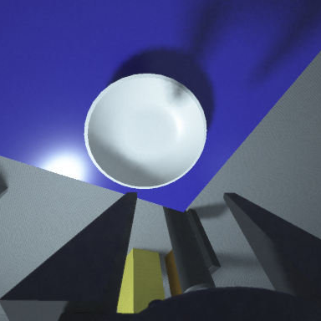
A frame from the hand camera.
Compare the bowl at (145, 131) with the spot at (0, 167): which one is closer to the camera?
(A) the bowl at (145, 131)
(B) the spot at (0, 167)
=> (A)
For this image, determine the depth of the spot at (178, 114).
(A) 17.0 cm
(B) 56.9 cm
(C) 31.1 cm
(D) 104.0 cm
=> (A)
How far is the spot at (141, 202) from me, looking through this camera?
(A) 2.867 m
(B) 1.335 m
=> (B)
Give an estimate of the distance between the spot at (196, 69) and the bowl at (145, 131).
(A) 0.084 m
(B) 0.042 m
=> (A)
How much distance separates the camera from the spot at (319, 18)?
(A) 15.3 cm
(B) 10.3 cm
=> (A)
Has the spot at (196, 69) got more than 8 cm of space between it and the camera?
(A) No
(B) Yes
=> (B)
